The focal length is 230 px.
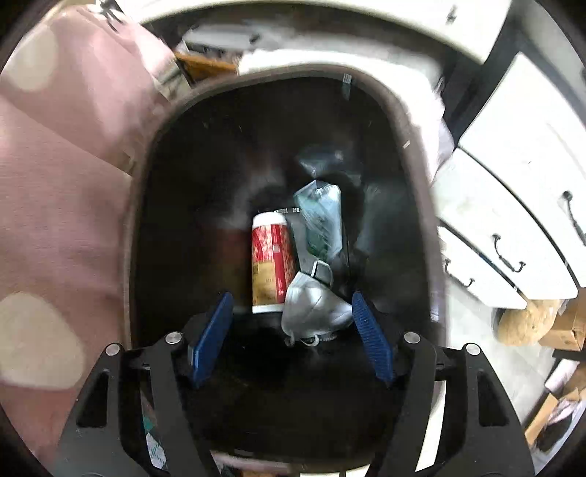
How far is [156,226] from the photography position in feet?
0.555

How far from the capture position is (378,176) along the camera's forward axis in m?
0.160

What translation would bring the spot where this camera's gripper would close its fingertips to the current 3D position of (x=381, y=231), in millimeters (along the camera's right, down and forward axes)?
(68, -41, 39)

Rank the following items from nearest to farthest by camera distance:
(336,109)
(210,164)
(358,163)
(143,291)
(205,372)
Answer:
(205,372), (143,291), (336,109), (358,163), (210,164)

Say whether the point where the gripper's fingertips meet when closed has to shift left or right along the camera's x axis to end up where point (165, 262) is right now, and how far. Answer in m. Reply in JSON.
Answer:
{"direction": "left", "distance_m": 0.114}

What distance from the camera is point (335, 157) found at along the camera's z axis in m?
0.228

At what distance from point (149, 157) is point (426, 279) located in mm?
218

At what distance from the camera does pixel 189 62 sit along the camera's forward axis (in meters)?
0.420

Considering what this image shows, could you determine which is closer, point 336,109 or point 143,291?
point 143,291

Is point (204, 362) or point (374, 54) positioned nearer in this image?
point (204, 362)

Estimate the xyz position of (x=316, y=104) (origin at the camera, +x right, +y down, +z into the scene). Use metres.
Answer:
(0.020, -0.118, 0.175)

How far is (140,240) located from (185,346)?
12.1 cm

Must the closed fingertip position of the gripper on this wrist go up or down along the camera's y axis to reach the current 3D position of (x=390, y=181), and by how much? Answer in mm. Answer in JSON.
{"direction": "up", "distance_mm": 73}

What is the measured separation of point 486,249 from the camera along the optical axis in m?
0.319

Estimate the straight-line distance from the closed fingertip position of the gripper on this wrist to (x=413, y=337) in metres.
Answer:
0.073

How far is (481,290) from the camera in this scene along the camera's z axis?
1.364 ft

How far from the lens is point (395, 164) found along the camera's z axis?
125 millimetres

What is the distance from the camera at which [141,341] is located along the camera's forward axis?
0.129 meters

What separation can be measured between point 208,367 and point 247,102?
0.203m

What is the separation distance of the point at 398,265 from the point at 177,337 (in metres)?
0.133

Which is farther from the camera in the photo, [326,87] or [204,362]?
[326,87]

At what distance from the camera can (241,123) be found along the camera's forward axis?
20.0cm

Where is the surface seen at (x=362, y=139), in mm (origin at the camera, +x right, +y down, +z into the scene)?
(58, -84, 174)

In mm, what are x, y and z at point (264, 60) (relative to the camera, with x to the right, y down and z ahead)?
(-46, -281, 275)

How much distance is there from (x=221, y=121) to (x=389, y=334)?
218mm

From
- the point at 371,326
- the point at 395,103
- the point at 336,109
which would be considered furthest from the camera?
the point at 336,109

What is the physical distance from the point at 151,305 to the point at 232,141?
0.588ft
